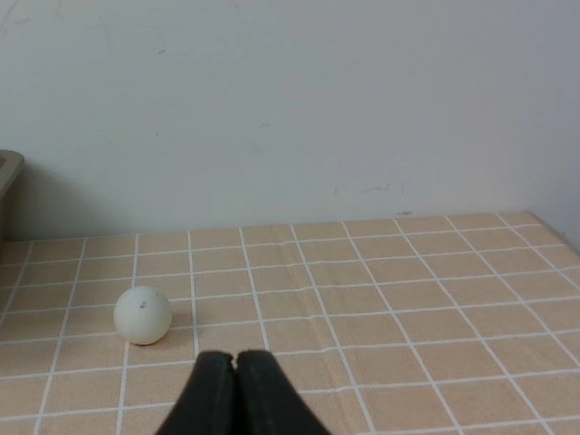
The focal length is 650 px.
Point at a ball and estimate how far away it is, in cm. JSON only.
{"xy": [141, 307], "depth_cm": 42.4}
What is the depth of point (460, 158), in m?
0.59
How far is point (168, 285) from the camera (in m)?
0.52
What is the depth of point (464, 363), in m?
0.41
